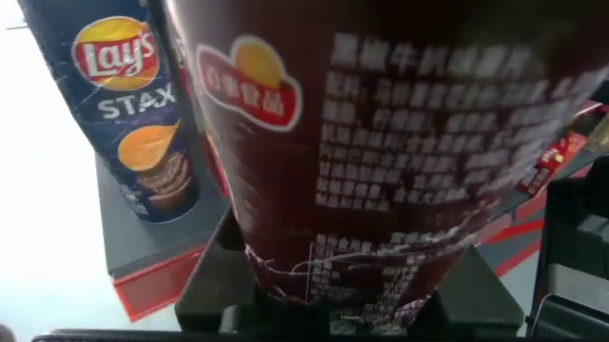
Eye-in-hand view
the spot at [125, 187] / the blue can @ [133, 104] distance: 8.1 centimeters
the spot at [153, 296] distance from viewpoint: 26.2 centimeters
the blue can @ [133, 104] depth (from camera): 19.9 centimeters
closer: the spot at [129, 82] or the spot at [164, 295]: The spot at [129, 82]
